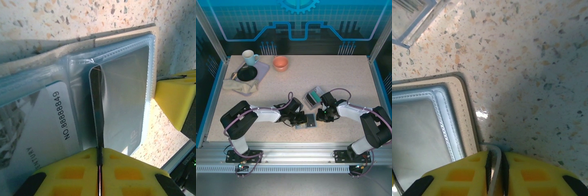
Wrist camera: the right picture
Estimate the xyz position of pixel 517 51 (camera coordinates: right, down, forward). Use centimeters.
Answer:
(1.2, -2.0, 6.7)

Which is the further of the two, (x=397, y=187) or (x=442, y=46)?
(x=397, y=187)

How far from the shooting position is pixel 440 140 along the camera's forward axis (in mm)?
94

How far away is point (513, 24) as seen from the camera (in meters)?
0.064

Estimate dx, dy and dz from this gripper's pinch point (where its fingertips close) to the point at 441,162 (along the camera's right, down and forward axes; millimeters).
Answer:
(-35, 5, 8)

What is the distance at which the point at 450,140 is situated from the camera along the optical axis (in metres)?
0.092

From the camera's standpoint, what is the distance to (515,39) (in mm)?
66

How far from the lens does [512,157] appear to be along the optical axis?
0.078 metres

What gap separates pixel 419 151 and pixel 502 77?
7.4 centimetres

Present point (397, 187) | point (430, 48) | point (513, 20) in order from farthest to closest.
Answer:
point (397, 187)
point (430, 48)
point (513, 20)

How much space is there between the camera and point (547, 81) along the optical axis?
6.6 cm

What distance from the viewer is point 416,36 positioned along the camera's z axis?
84 mm

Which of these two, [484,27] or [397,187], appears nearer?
[484,27]

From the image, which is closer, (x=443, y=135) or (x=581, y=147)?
(x=581, y=147)

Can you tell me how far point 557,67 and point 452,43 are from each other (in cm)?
4.9

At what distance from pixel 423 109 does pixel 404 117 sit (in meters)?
0.017

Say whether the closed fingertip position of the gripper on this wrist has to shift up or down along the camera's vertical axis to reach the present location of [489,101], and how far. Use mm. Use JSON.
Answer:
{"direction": "up", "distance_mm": 34}

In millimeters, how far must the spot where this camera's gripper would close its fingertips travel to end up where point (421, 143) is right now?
48

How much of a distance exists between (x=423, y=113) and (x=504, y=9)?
6.8cm

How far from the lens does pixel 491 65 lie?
7.4 centimetres

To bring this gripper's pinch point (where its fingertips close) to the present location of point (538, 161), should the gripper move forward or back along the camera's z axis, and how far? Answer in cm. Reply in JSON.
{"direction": "back", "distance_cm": 1.9}

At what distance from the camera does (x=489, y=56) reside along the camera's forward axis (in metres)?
0.072

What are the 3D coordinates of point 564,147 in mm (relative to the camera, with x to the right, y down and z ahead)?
(35, 23, 74)

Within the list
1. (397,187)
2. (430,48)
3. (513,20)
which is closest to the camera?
(513,20)

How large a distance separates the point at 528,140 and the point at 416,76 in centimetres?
7.2

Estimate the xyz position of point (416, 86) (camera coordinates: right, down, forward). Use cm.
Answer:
(-4.3, -0.7, 9.4)

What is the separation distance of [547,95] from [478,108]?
3.6 centimetres
